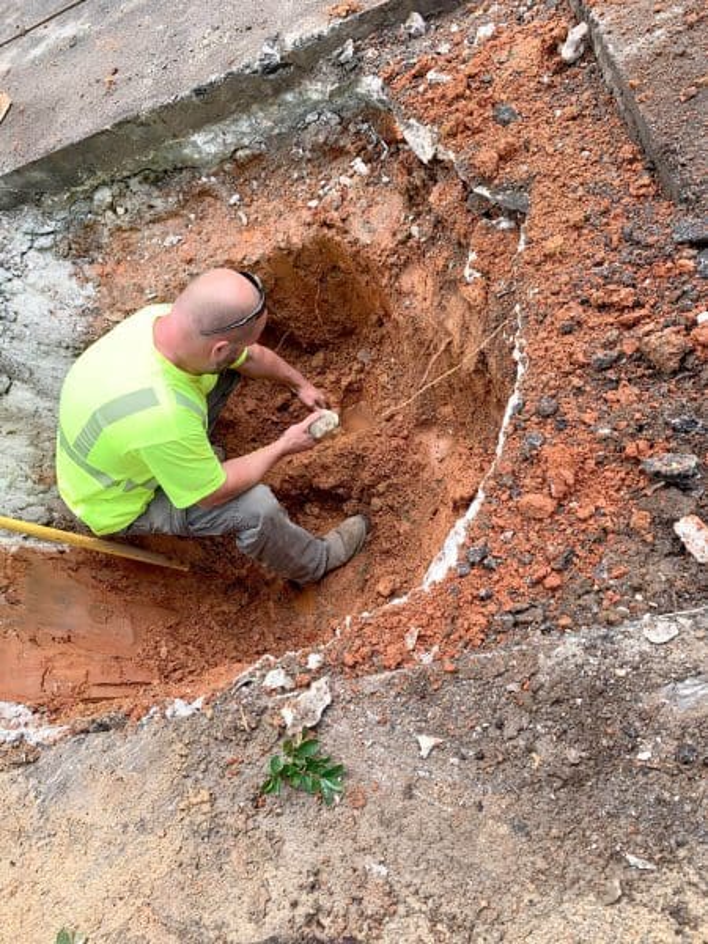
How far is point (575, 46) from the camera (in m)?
2.887
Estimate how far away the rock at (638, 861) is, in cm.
185.0
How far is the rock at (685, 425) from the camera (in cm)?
221.3
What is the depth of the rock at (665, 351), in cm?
228.9
